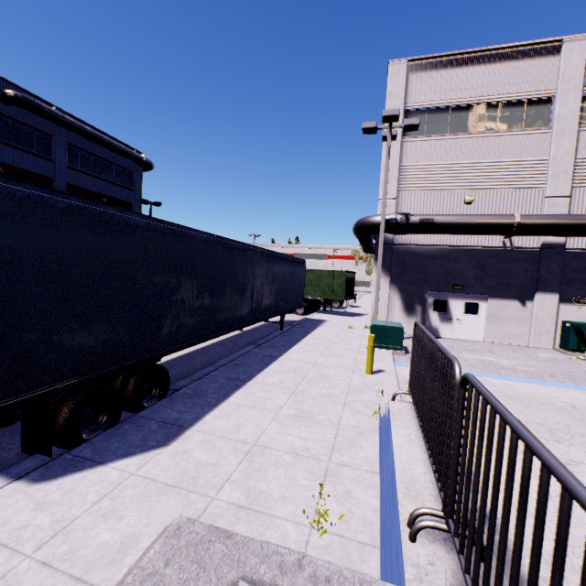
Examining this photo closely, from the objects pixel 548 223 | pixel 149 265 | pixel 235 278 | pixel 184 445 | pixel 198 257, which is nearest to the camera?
pixel 184 445

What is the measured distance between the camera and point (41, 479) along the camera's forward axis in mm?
3809

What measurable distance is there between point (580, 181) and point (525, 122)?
3.98m

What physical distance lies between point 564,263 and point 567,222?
8.12 feet

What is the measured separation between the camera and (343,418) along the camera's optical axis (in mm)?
5930

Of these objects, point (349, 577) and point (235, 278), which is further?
point (235, 278)

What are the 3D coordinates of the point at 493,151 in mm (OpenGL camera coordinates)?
(10413, 7363, -15250)

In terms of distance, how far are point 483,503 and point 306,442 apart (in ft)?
13.9

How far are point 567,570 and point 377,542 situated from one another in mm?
2159

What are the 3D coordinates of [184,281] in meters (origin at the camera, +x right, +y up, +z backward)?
(-2.50, 0.26, -6.75)

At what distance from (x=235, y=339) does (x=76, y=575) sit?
10.9 metres

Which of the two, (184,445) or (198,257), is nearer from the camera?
(184,445)

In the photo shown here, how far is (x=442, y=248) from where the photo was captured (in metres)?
16.1

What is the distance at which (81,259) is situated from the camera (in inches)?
173

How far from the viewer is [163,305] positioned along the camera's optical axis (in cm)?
614

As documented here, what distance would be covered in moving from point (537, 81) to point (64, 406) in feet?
73.2

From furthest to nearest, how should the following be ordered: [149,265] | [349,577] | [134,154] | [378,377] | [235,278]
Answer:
[134,154] > [235,278] > [378,377] > [149,265] > [349,577]

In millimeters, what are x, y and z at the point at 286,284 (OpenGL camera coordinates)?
(-335, 424, -14281)

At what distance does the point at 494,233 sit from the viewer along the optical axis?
14.2m

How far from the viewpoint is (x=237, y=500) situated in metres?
3.65

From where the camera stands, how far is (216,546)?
1.07 m

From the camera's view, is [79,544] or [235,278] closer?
[79,544]

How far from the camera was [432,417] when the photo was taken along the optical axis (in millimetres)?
2174
